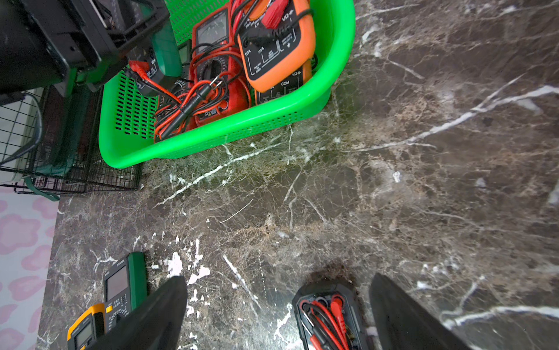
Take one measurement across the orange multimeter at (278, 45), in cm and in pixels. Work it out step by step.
Physical size ≈ 7.6 cm
Edge pixels: (243, 62), (314, 29)
Apparent size = √((314 − 243)² + (62 − 29)²) = 78 px
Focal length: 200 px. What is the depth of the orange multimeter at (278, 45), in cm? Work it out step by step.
Depth = focal length × physical size ÷ apparent size = 200 × 7.6 ÷ 78 = 19.5 cm
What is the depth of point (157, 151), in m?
0.236
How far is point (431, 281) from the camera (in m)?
0.187
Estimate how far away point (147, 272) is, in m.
0.353
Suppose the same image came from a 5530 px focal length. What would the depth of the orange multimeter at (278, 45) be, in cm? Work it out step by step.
Depth = focal length × physical size ÷ apparent size = 5530 × 7.6 ÷ 78 = 538.8 cm
